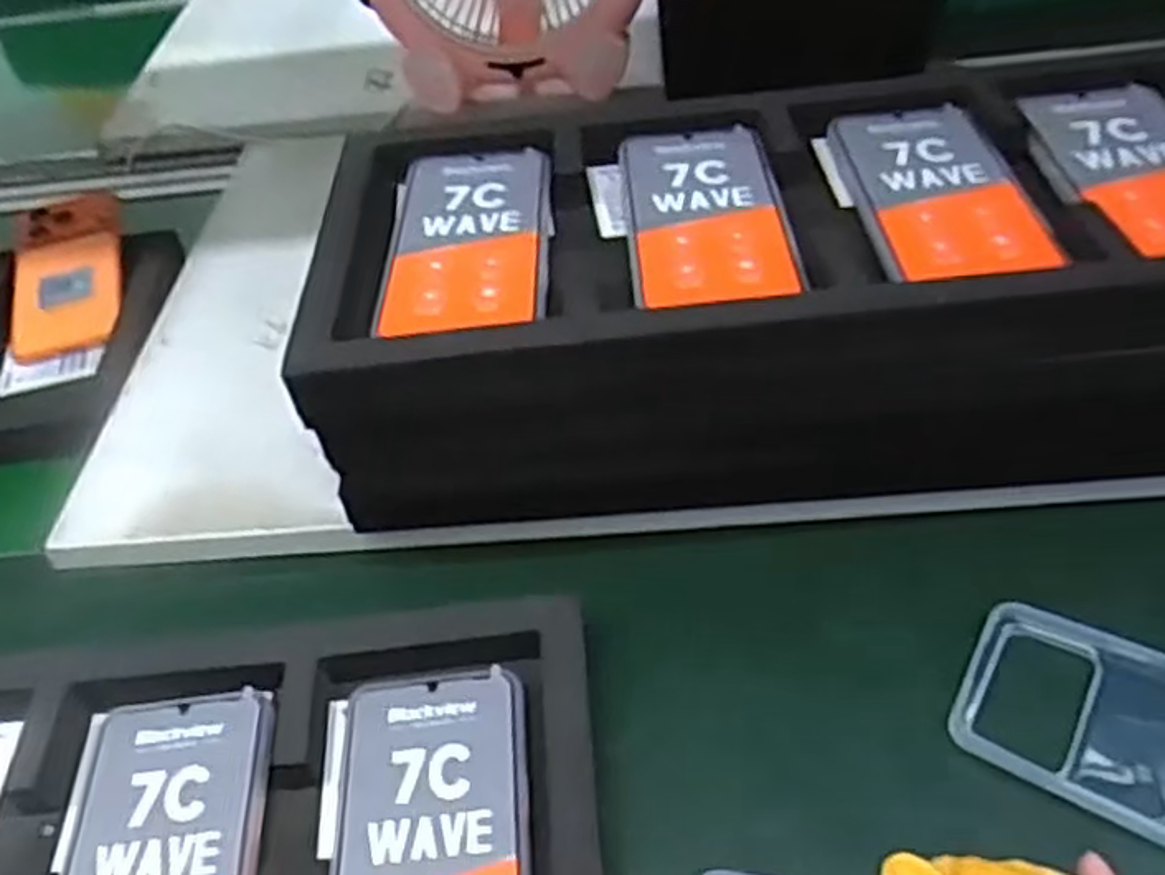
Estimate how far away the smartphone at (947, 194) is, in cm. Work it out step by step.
Edges: (829, 124), (1067, 263)
Actual size parallel to the image plane ≈ 13.8 cm
Apparent size = √((1067 - 829)² + (263 - 124)²) = 276 px
Focal length ≈ 990 px
Depth = focal length × actual size / apparent size = 990 × 13.8 / 276 = 49.5 cm
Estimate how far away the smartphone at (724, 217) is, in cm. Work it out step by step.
Edges: (701, 132), (722, 303)
Actual size parallel to the image plane ≈ 8.7 cm
Apparent size = √((722 - 701)² + (303 - 132)²) = 172 px
Depth = focal length × actual size / apparent size = 990 × 8.7 / 172 = 50.1 cm
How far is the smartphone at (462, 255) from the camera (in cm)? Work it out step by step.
Edges: (462, 155), (462, 330)
Actual size parallel to the image plane ≈ 8.9 cm
Apparent size = 330 - 155 = 175 px
Depth = focal length × actual size / apparent size = 990 × 8.9 / 175 = 50.3 cm
